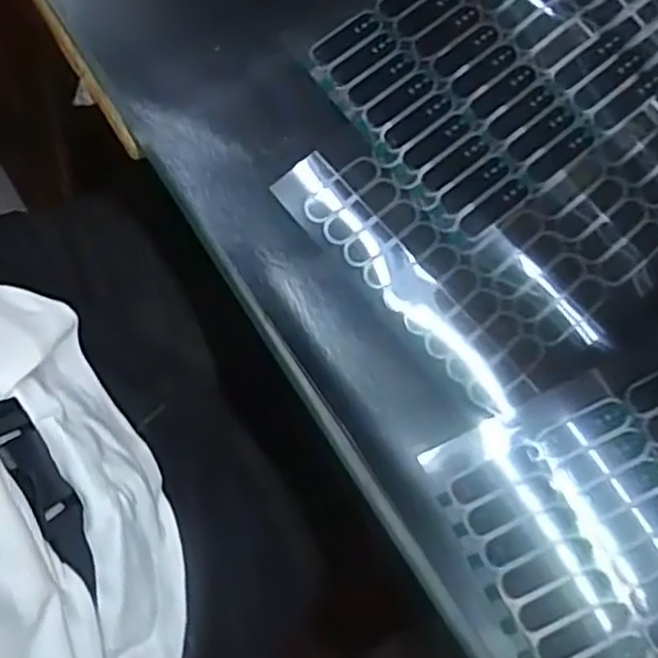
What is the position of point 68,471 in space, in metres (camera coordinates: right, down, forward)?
(-0.111, 0.058, 0.314)

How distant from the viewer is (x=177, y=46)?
13.24 inches

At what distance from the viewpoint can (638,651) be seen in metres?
0.326

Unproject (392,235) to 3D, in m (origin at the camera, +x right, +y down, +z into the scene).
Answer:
(0.027, -0.044, 0.338)

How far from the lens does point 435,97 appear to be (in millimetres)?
349

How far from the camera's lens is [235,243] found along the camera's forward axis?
32.7 centimetres

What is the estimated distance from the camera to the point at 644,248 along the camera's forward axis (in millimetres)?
358

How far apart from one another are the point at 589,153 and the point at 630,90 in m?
0.037

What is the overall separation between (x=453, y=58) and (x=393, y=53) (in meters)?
0.029

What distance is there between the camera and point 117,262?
409 mm

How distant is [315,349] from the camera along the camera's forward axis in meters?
0.328

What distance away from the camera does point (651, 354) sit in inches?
13.55

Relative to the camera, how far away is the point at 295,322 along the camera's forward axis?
1.074ft

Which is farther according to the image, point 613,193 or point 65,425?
point 613,193

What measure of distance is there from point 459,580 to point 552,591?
1.43 inches

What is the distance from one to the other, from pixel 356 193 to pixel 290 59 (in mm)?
73

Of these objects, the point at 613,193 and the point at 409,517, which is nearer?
the point at 409,517

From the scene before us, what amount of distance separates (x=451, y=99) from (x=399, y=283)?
9.2cm

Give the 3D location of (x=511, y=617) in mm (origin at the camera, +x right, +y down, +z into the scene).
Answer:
(69, 111, 327)

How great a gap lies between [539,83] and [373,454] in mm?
190
